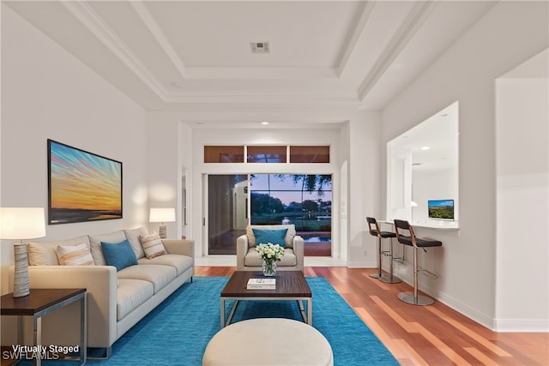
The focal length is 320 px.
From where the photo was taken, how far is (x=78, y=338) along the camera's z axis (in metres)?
2.58

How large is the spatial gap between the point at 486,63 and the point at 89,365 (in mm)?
4407

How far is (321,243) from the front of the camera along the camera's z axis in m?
7.67

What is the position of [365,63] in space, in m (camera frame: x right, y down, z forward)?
(1.30, -1.70, 4.63)

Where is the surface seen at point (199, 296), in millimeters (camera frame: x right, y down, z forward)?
(-995, 1502, 4301)

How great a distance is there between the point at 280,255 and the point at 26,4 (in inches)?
136

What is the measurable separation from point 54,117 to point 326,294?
3.88 m

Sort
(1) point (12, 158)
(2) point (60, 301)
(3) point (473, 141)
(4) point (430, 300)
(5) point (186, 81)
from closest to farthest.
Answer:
(2) point (60, 301), (1) point (12, 158), (3) point (473, 141), (4) point (430, 300), (5) point (186, 81)

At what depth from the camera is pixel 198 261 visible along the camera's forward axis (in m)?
6.88

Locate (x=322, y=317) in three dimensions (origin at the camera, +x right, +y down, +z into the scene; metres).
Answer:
(0.51, 1.44, 3.47)

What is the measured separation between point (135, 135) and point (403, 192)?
197 inches

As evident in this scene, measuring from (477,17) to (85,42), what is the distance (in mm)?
4115

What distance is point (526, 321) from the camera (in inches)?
119

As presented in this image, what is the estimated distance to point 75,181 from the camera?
382cm

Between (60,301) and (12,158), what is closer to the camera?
(60,301)

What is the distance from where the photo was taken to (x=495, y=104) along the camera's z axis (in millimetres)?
3090

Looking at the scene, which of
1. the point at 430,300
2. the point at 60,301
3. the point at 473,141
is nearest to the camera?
the point at 60,301

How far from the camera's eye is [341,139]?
7.23m

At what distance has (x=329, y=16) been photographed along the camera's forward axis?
12.2 feet

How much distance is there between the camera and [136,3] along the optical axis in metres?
3.22

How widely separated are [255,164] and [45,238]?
15.4ft

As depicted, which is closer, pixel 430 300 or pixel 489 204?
pixel 489 204

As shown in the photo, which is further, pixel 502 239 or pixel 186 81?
pixel 186 81
